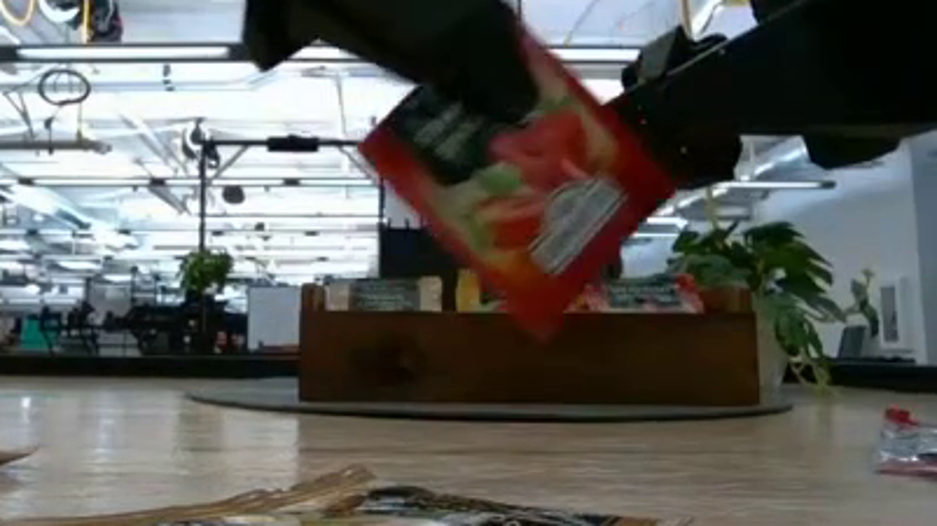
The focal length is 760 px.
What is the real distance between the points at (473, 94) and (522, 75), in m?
0.015
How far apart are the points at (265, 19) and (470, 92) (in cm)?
9.0
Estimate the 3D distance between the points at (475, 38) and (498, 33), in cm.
0.7
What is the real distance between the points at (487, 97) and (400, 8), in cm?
3.6
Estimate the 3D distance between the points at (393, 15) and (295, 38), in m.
0.110
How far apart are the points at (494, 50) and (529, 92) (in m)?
0.016
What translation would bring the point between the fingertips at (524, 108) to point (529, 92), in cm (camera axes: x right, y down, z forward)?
0.0, -0.4, -0.4
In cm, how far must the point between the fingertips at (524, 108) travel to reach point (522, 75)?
1.0
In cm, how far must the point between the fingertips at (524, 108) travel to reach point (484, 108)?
1.1
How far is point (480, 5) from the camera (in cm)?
20.7
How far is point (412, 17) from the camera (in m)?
0.201
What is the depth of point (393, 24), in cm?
20.6
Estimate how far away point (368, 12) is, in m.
0.208
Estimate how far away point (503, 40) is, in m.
0.210
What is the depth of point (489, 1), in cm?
20.8
